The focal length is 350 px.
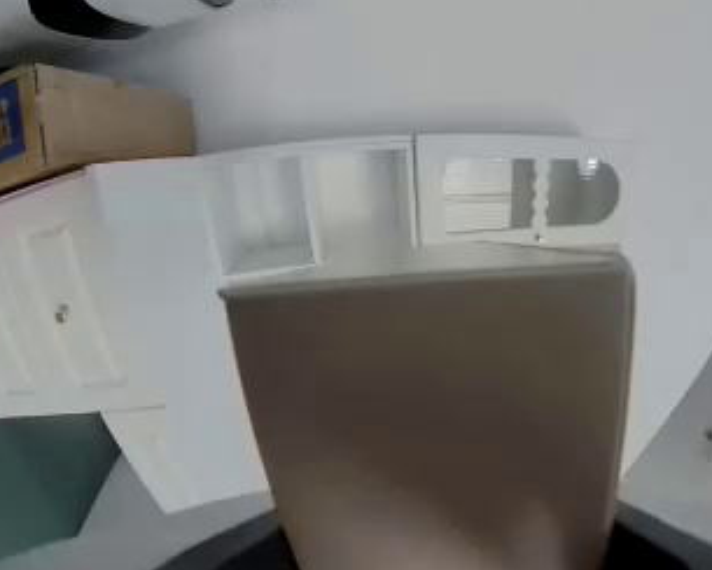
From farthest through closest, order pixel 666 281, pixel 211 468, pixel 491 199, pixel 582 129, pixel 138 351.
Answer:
pixel 666 281 > pixel 582 129 > pixel 491 199 > pixel 211 468 > pixel 138 351

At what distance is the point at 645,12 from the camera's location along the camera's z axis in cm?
80.2

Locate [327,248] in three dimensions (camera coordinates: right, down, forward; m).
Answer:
(-0.083, -0.106, 1.060)

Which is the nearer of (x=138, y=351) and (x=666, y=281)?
(x=138, y=351)

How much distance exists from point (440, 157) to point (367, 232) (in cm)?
38.4

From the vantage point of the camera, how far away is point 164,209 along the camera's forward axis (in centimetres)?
69.3

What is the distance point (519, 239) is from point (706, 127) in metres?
1.119

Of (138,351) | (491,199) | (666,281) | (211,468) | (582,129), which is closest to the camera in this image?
(138,351)

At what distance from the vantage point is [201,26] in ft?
2.893

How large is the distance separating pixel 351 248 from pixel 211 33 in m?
0.734

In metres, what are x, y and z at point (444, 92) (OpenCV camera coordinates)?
(0.230, -0.565, 0.940)

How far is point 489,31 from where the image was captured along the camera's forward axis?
0.872 meters

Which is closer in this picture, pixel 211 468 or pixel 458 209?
pixel 211 468

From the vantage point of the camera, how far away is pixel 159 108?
763 mm

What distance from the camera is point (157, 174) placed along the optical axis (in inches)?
26.25

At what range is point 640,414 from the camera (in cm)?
147.1

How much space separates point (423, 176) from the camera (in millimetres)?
800

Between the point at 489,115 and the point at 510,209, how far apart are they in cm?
34.5

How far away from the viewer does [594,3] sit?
0.814 m

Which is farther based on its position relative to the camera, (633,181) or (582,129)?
(582,129)

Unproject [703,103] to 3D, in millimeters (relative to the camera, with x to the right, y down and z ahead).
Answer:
(1331, -796, 895)

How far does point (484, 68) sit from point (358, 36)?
37.1 centimetres

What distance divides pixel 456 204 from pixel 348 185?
0.366 meters
